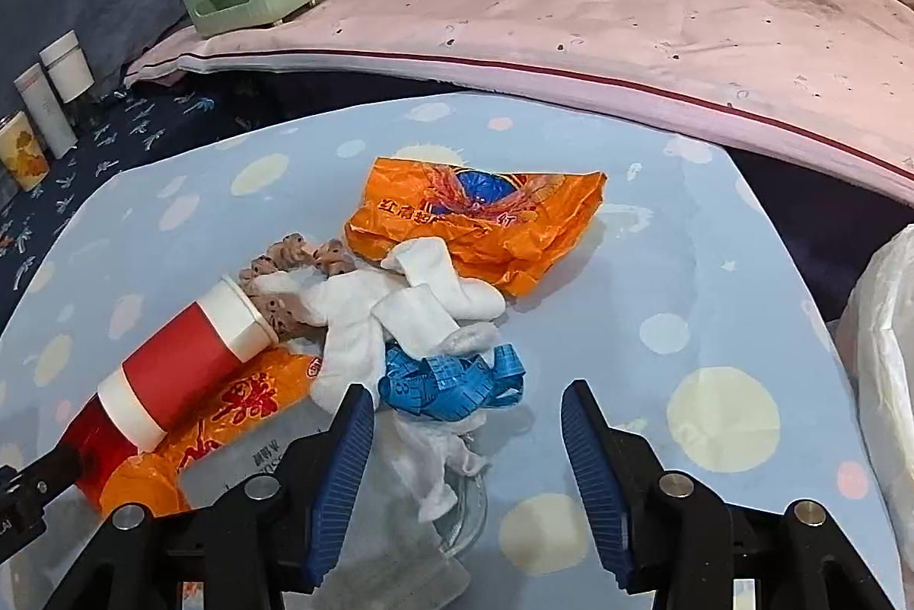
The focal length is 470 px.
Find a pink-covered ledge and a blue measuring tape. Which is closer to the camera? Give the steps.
Pink-covered ledge: pixel (617, 20), depth ≈ 39.8 cm
Blue measuring tape: pixel (457, 378), depth ≈ 14.4 cm
Compare the depths: 14.4 < 39.8
Closer to the camera: blue measuring tape
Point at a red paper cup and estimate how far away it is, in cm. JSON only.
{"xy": [183, 370], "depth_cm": 16.9}
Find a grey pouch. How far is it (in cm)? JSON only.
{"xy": [374, 598], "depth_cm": 13.3}
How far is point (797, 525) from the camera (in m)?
0.06
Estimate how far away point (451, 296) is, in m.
0.20
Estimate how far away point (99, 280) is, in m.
0.31
